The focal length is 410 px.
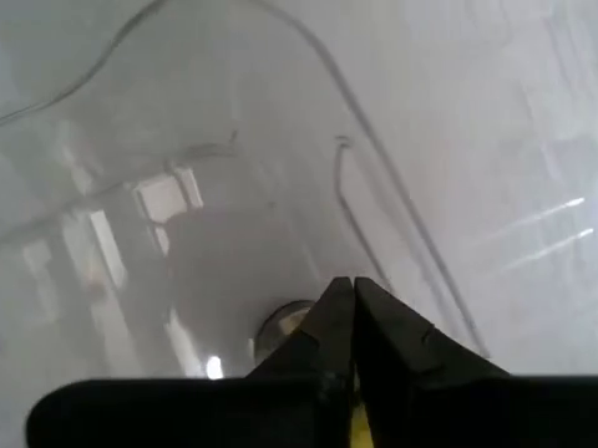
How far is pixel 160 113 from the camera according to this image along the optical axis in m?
0.203

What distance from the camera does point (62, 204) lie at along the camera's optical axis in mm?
194

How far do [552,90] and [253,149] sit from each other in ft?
0.630

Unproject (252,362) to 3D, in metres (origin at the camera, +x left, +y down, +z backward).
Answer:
(0.024, 0.071, -0.208)

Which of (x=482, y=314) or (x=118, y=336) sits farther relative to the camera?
(x=482, y=314)

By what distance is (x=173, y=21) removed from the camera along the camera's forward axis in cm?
20.6

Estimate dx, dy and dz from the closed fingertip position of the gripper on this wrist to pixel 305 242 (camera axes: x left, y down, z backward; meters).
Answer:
(0.011, -0.009, -0.107)

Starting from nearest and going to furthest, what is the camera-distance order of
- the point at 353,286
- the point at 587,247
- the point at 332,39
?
the point at 353,286, the point at 332,39, the point at 587,247

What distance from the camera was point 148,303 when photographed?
200mm

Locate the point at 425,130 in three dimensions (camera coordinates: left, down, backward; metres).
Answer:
(-0.073, -0.054, -0.230)

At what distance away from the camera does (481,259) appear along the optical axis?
235 millimetres

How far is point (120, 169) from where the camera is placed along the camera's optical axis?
0.199 m

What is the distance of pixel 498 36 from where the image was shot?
241mm

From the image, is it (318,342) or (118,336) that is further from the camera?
(118,336)

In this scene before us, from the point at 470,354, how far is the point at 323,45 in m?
0.196

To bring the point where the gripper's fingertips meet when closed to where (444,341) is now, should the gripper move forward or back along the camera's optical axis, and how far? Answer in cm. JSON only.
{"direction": "back", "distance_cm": 4.0}

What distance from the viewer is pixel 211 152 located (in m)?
0.207

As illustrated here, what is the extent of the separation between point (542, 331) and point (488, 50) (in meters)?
0.175

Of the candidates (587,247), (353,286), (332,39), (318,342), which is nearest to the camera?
(318,342)

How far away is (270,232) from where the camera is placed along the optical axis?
212 millimetres

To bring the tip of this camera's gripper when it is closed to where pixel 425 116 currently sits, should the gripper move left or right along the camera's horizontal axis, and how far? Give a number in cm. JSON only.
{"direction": "right", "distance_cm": 5.8}

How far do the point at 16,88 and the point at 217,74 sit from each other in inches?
3.62

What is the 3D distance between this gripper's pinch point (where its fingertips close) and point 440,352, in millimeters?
45

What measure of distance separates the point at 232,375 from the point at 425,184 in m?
0.147

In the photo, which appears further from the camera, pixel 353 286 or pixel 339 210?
pixel 339 210

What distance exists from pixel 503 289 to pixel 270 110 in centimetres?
17.1

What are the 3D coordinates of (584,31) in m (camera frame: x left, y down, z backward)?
(-0.185, -0.125, -0.253)
